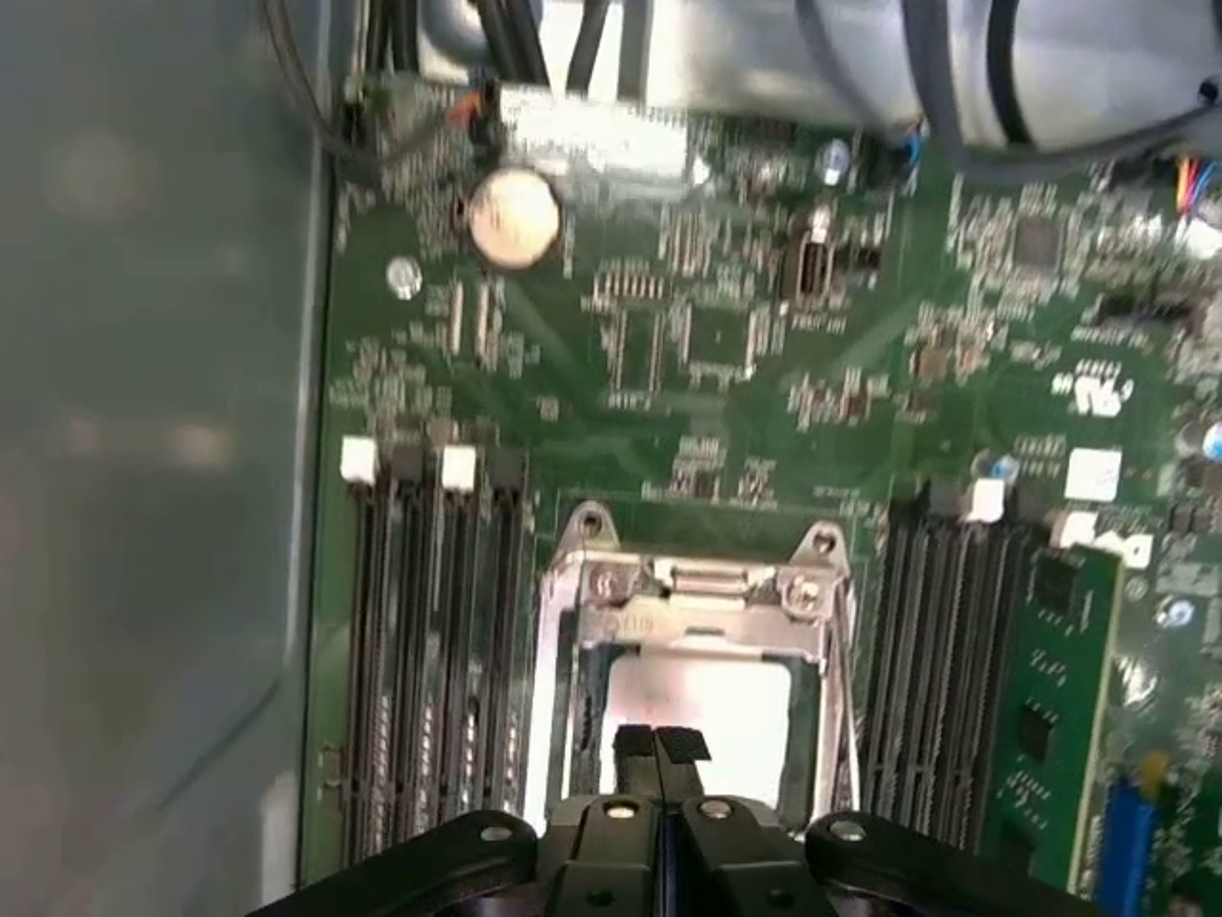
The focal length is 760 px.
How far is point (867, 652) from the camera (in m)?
0.185
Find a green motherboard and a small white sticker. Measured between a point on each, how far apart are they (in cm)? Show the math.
Green motherboard: at (766, 333), depth ≈ 17.8 cm
Small white sticker: at (1093, 478), depth ≈ 18.7 cm
Difference across the image ≈ 9.0 cm
Depth difference = 18.7 − 17.8 = 0.9 cm
Distance = √(difference across the image² + depth difference²) = √(9.0² + 0.9²) = 9.0 cm
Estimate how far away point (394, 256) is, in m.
0.171
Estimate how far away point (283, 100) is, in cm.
14.2
